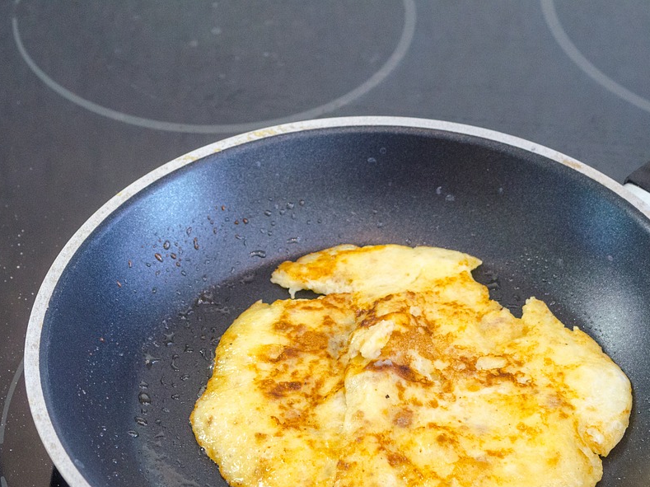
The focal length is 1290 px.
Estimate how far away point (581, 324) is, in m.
0.503
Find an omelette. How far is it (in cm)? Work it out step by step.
Location: (403, 412)
Edges: (191, 419), (630, 406)
Size in the image = sqrt((630 - 191)**2 + (419 - 406)**2) = 439 px
Physical size ~ 15.4 cm
Distance = focal length * physical size / size in the image = 1290 * 15.4 / 439 = 45.3 cm
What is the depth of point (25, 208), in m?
0.522
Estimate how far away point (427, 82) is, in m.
0.589
